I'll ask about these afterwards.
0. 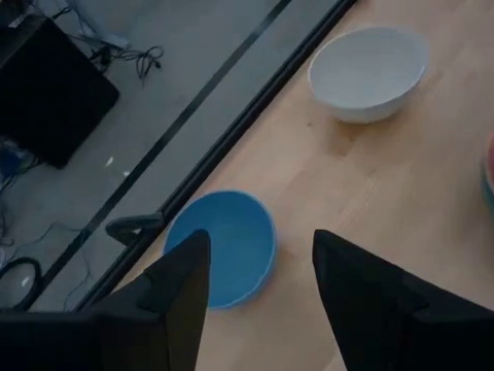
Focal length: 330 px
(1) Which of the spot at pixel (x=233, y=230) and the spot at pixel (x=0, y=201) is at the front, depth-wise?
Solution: The spot at pixel (x=233, y=230)
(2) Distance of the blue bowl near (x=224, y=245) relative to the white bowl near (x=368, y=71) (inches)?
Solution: 13.3 in
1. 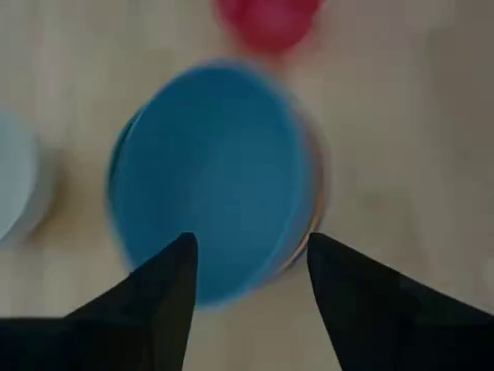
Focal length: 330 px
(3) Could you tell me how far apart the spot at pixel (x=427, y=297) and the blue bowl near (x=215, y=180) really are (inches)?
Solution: 7.3 in
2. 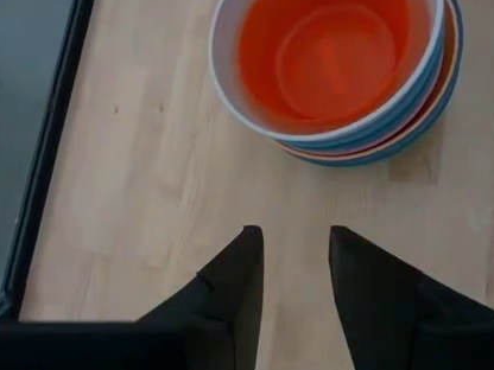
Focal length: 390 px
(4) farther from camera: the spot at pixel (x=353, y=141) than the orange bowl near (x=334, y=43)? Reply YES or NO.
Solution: NO
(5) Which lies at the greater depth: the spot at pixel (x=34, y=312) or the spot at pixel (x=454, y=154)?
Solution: The spot at pixel (x=34, y=312)
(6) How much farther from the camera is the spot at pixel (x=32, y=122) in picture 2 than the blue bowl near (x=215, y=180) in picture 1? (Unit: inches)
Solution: 57.7 in
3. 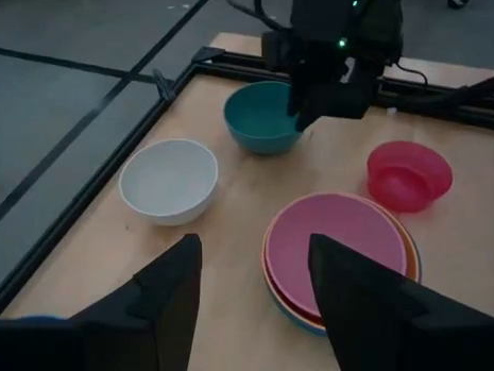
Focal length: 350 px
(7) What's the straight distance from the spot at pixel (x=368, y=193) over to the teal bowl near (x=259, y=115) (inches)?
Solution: 9.5 in
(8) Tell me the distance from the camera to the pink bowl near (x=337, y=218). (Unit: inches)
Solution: 15.6 in
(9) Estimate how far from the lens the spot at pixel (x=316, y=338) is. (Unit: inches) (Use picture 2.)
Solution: 13.8 in
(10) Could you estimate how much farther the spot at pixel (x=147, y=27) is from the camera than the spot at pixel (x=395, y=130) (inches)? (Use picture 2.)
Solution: 9.8 in
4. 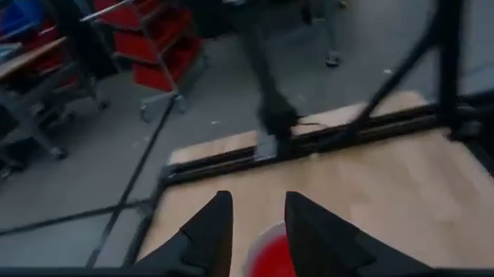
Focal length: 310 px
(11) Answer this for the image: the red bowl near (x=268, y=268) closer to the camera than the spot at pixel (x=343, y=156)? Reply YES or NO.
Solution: YES
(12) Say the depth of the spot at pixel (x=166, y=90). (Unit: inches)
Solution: 123.1 in
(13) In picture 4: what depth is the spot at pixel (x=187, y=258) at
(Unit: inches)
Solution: 2.3 in
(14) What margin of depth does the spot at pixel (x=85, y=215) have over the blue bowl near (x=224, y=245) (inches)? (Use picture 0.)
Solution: 47.8 in
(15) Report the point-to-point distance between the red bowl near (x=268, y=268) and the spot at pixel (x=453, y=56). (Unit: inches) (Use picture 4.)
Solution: 20.9 in
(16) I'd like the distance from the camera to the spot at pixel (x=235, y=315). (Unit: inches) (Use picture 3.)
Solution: 17.5 in
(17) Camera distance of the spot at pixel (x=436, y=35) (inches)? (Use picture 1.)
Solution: 13.8 in
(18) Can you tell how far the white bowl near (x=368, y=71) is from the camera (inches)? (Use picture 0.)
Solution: 20.1 in
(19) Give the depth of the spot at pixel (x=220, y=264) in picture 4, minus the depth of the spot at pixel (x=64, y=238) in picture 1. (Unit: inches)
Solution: -11.5 in
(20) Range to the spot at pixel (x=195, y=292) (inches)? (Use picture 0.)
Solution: 3.2 in
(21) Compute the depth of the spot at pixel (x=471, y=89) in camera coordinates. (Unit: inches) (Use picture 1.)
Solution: 13.2 in
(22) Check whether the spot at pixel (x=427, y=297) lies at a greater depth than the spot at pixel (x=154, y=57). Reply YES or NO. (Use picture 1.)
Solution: NO
